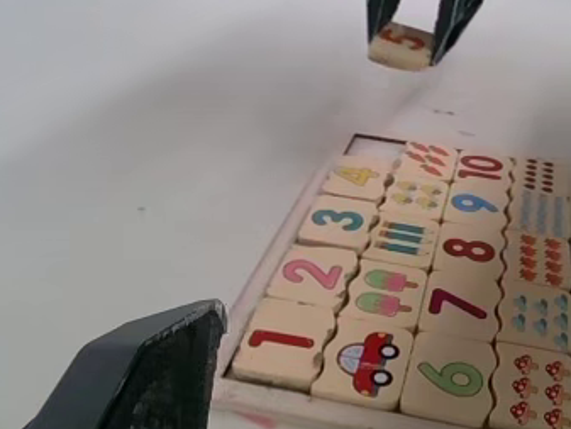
depth of the spot at (543, 183)	31.4 centimetres
measured depth of the spot at (475, 334)	22.6 centimetres
larger camera distance the spot at (5, 217) or the spot at (507, 373)	the spot at (5, 217)
camera-to-spot at (522, 172) distance	32.3 centimetres
est. distance the spot at (236, 87) to the spot at (475, 334)	23.7 centimetres
depth of the spot at (236, 87)	40.9 centimetres
measured distance the spot at (522, 172) to the spot at (543, 183)	1.3 centimetres
the spot at (116, 77) depth estimate	41.4 centimetres
